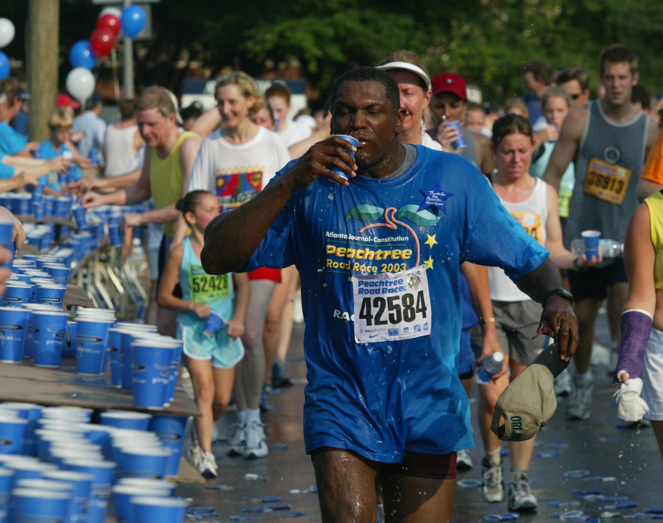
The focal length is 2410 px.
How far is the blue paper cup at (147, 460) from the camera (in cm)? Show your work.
Endpoints: (117, 462), (166, 463)
Physical span ≈ 14.3 cm
Span in pixels = √((166 - 117)² + (463 - 462)²) = 49 px
Depth = focal length × physical span / span in pixels = 2410 × 14.3 / 49 = 703.3 cm
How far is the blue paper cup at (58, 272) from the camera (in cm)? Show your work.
Endpoints: (43, 270), (70, 270)
Physical span ≈ 13.7 cm
Span in pixels = 70 - 43 = 27 px
Depth = focal length × physical span / span in pixels = 2410 × 13.7 / 27 = 1222.9 cm
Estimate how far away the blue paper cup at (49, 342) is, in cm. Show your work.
Endpoints: (49, 311), (46, 366)
Physical span ≈ 22.5 cm
Span in pixels = √((49 - 46)² + (366 - 311)²) = 55 px
Depth = focal length × physical span / span in pixels = 2410 × 22.5 / 55 = 985.9 cm
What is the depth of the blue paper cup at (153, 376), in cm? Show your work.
Endpoints: (159, 336), (159, 408)
Physical span ≈ 26.4 cm
Span in pixels = 408 - 336 = 72 px
Depth = focal length × physical span / span in pixels = 2410 × 26.4 / 72 = 883.7 cm
